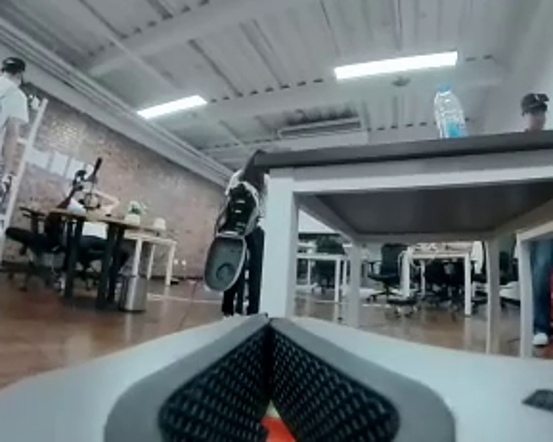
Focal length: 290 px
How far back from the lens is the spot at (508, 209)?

79 centimetres.

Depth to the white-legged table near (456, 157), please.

Approximately 43 centimetres.

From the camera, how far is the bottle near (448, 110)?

About 56 centimetres.

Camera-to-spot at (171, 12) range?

The spot at (171, 12) sits about 241 centimetres away.

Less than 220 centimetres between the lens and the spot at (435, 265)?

nope

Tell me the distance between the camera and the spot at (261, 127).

I'd estimate 479 centimetres.

